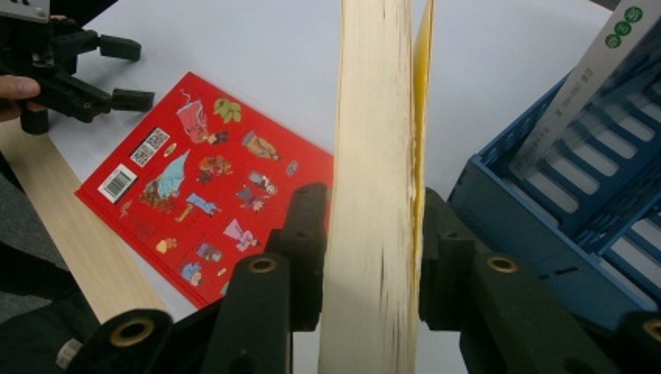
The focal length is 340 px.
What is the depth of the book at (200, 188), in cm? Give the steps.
Actual size ~ 17.3 cm
Endpoints: (140, 253), (267, 118)
Size in pixels = sqrt((267 - 140)**2 + (253 - 118)**2) = 185 px
Distance = focal length * actual size / size in pixels = 340 * 17.3 / 185 = 31.8 cm
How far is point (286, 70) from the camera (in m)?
0.369
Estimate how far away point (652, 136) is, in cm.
28.6
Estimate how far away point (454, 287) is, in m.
0.075
